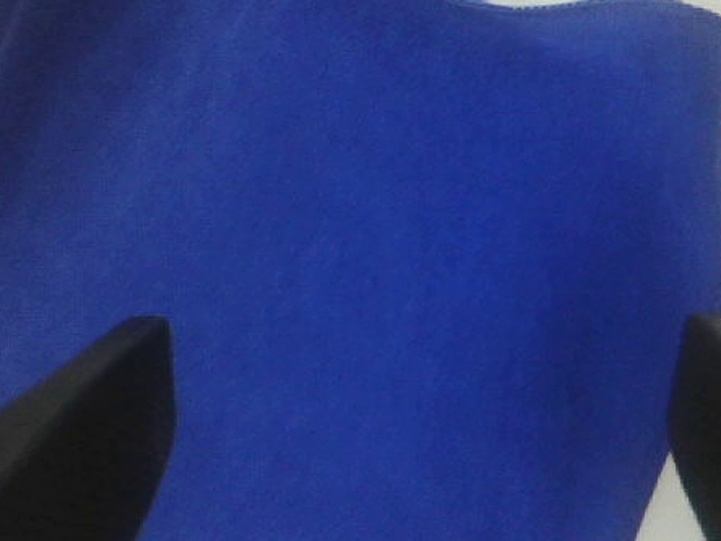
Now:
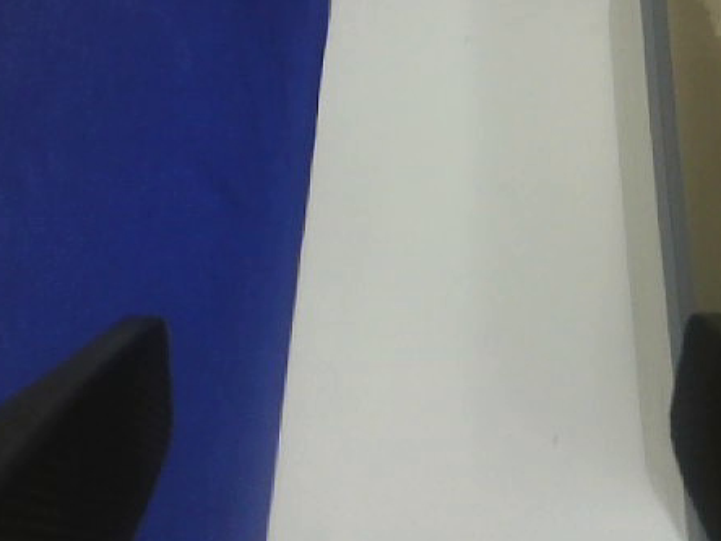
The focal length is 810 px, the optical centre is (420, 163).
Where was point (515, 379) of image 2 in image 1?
out of view
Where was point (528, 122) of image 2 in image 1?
out of view
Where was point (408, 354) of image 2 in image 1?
out of view
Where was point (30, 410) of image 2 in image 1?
on the gripper
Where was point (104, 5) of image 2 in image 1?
[296, 168]
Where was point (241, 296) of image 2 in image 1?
out of view
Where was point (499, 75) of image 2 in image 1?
out of view
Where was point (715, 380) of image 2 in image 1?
on the gripper
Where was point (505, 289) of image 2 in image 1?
out of view
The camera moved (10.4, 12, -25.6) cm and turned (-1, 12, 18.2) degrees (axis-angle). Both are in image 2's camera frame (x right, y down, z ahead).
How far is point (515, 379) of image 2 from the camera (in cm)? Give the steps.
Same point in image 1: out of view, so can't triangulate
Depth by eye ≈ 44.6 cm
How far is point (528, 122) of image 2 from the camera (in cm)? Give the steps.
Same point in image 1: out of view, so can't triangulate
Depth by eye ≈ 47.8 cm
